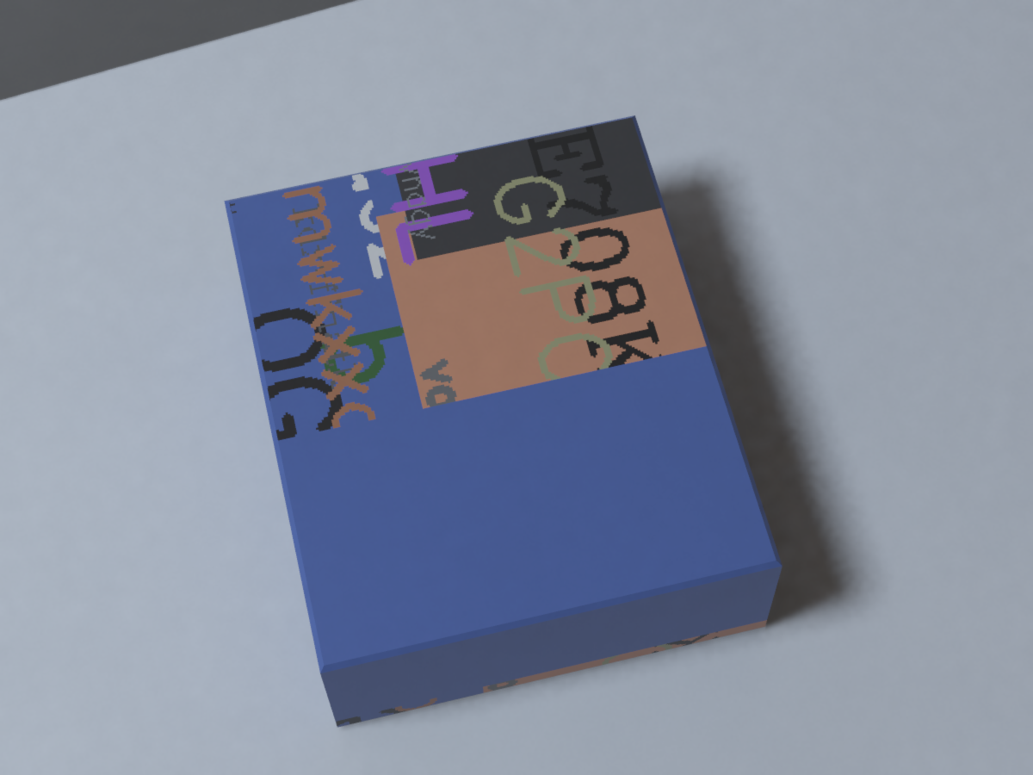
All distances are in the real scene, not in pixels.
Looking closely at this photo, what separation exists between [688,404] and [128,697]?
102 millimetres

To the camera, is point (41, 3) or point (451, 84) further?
point (41, 3)

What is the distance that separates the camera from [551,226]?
1.054 ft

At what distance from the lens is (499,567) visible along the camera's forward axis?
293mm

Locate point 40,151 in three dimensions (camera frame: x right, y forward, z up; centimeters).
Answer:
(-8.9, 36.3, 4.4)

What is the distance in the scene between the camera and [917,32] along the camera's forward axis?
373 mm

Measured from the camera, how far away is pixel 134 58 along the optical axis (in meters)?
0.87

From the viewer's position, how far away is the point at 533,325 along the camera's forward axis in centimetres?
31.2

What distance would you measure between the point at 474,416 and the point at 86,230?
0.09 meters

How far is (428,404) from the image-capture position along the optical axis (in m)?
0.31

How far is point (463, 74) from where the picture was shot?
0.37m

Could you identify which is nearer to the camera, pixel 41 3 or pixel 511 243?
pixel 511 243

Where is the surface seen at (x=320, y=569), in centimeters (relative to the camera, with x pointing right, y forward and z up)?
(-3.0, 29.4, -2.8)

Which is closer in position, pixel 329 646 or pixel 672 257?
pixel 329 646

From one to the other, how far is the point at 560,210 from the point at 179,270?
0.07 metres

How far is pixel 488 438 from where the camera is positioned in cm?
30.3

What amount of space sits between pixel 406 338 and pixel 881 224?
0.10 meters
